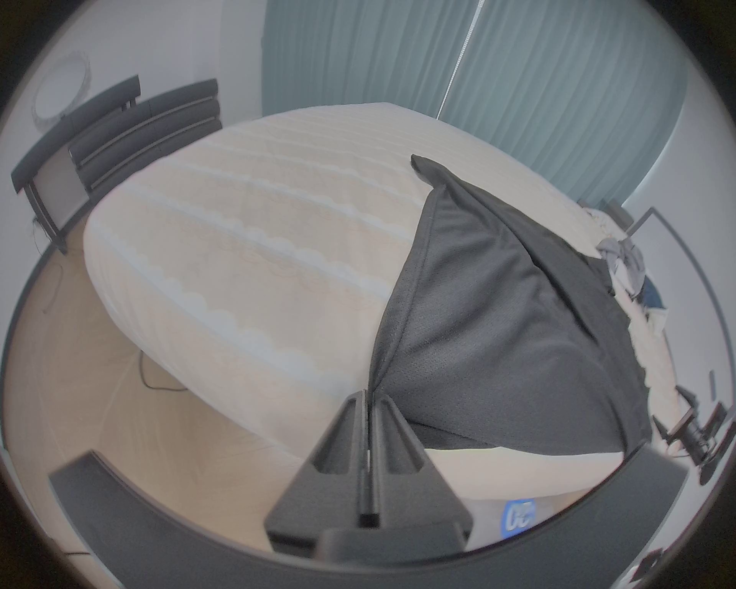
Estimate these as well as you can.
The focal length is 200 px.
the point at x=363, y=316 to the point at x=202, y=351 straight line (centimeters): 11.0
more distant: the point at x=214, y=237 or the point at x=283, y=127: point at x=283, y=127
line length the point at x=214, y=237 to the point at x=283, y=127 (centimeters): 35.8
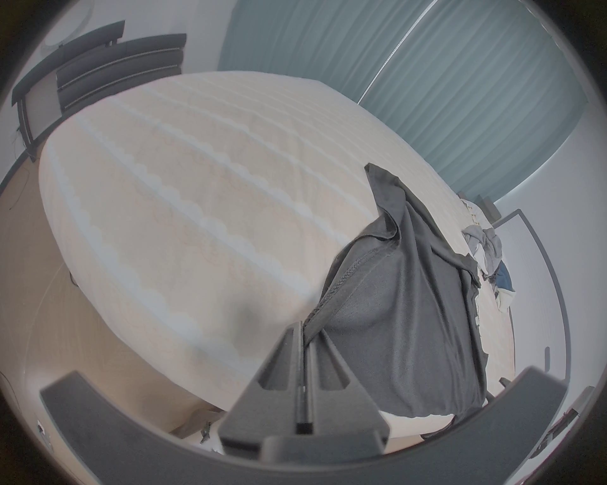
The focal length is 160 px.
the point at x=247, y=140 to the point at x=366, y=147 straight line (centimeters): 33.7
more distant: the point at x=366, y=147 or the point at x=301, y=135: point at x=366, y=147
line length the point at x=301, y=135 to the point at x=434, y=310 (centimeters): 36.3
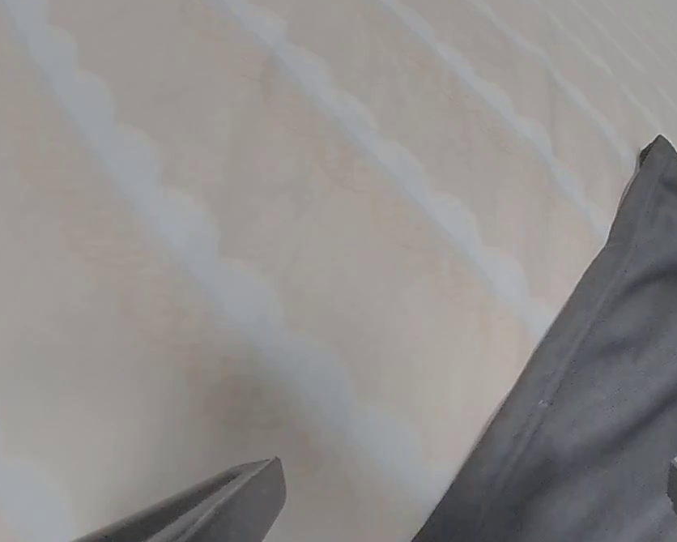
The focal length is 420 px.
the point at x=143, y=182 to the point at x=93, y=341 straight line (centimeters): 4.8
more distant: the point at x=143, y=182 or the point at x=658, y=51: point at x=658, y=51
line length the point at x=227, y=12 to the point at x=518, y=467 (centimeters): 20.9
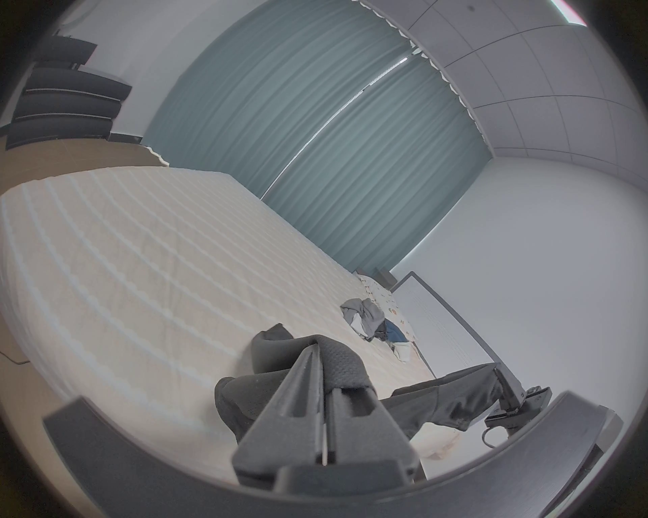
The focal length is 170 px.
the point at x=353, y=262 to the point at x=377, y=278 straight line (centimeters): 36.1
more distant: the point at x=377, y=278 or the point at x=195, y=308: point at x=377, y=278
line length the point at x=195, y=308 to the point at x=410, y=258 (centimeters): 213.6
